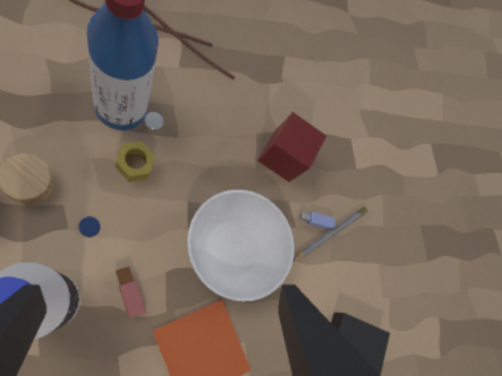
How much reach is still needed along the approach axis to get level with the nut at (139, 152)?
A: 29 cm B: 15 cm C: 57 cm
A
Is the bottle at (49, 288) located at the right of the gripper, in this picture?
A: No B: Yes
A
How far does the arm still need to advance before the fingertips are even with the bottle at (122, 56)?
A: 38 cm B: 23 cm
B
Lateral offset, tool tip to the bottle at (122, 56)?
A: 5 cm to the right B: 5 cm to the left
B
